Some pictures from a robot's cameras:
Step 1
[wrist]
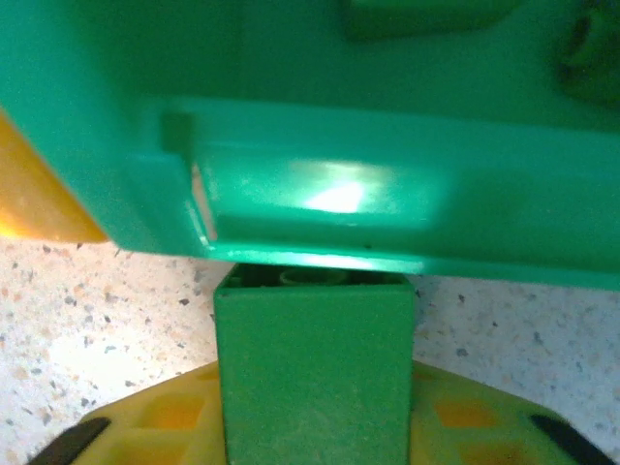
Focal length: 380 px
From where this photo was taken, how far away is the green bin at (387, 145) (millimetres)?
39mm
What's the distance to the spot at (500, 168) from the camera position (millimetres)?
41mm
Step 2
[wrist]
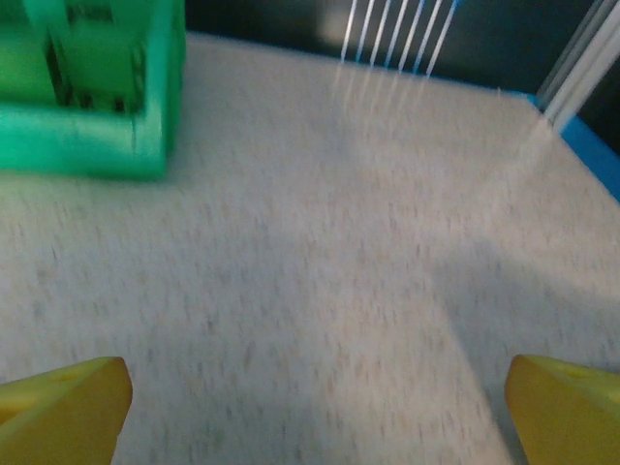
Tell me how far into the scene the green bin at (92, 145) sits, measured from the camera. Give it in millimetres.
191mm
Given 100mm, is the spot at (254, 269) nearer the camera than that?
no
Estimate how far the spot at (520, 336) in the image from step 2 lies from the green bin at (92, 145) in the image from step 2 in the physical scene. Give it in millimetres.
244mm
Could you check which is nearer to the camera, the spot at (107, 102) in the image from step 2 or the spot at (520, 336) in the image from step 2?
the spot at (520, 336) in the image from step 2
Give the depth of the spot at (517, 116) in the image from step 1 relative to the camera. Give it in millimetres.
79mm
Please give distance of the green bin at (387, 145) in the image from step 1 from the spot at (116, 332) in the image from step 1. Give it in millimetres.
88mm
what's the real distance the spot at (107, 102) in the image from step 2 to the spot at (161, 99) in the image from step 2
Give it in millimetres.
72mm
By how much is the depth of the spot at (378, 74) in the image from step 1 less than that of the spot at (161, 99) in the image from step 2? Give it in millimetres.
116mm
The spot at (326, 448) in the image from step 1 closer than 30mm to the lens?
no
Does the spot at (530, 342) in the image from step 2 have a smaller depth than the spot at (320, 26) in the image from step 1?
no
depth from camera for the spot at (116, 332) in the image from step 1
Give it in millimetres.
96mm
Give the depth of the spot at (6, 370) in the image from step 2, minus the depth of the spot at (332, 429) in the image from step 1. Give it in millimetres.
80mm
